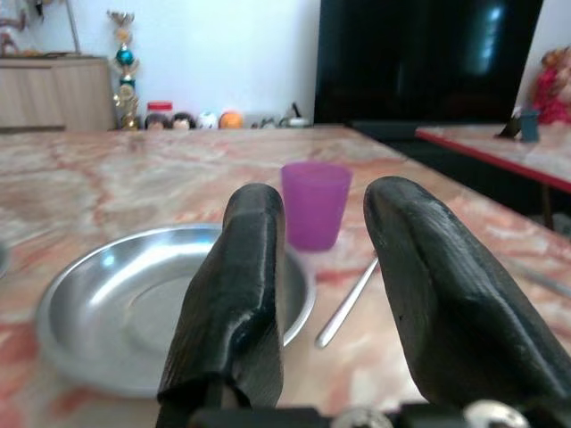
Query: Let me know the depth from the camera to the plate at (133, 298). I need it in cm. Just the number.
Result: 28.4
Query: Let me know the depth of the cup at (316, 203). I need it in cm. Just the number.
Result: 33.6
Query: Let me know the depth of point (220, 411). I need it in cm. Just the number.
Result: 6.2
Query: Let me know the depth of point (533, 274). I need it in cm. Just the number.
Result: 36.7
